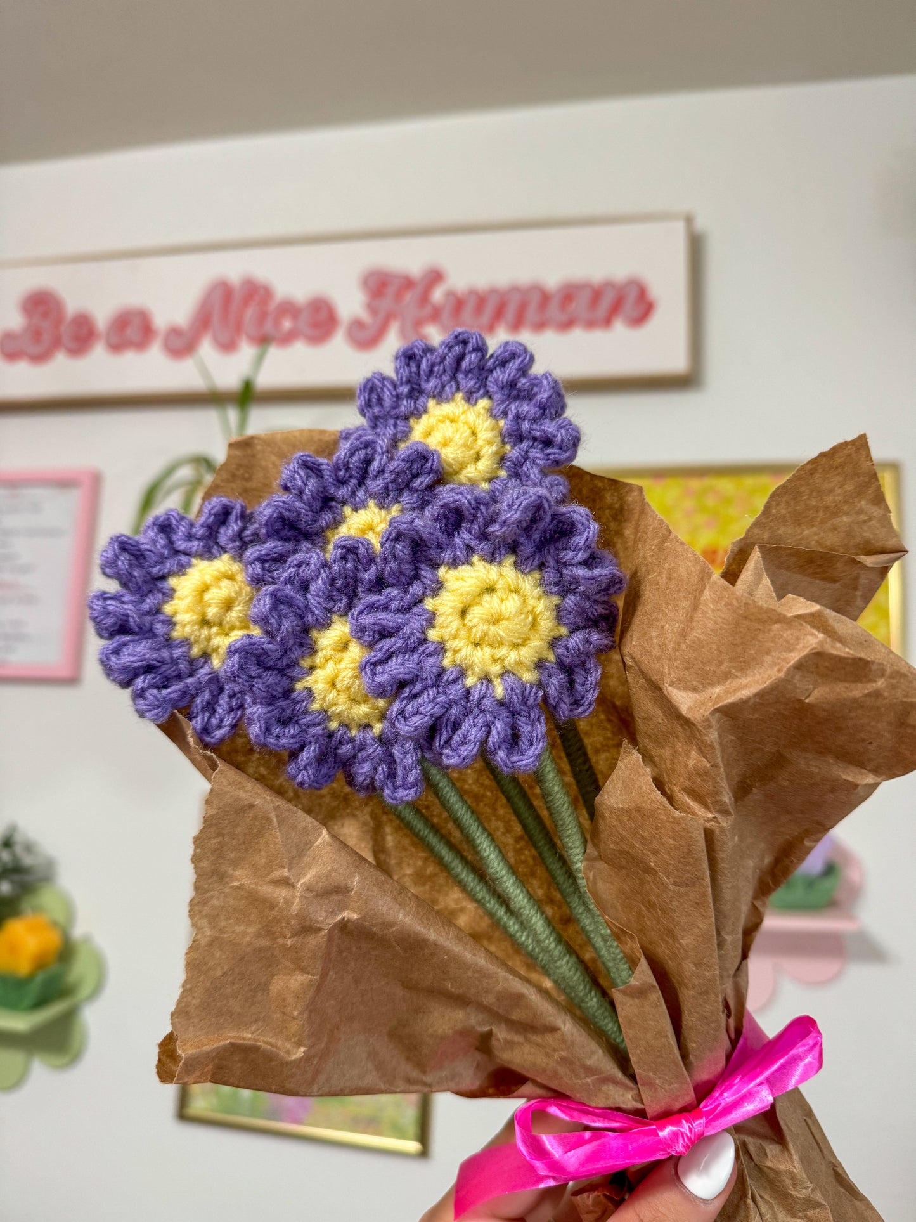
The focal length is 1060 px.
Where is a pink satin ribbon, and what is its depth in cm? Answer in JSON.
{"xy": [638, 1134], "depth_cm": 34.3}
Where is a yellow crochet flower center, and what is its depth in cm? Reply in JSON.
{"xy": [494, 621], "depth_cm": 31.0}
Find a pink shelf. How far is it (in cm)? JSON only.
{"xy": [805, 938], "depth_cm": 84.8}
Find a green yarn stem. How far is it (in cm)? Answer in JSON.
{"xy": [528, 912], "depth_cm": 34.6}
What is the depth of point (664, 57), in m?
0.895
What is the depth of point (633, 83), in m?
0.927
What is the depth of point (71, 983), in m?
0.991
